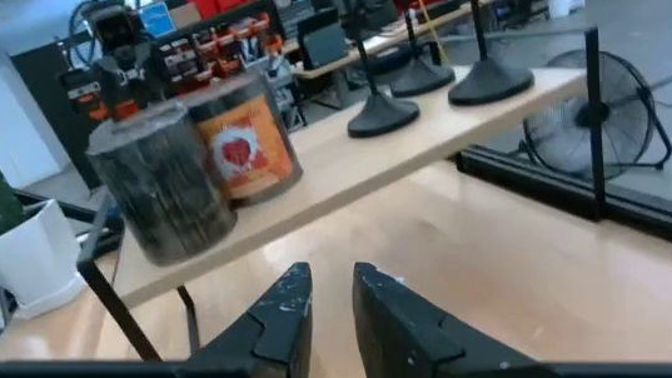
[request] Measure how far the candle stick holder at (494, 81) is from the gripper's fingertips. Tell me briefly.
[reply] Measured from the fingertips, the candle stick holder at (494, 81) is 30.1 centimeters away.
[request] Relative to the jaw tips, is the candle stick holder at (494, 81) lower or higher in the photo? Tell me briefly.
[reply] The candle stick holder at (494, 81) is higher in the photo.
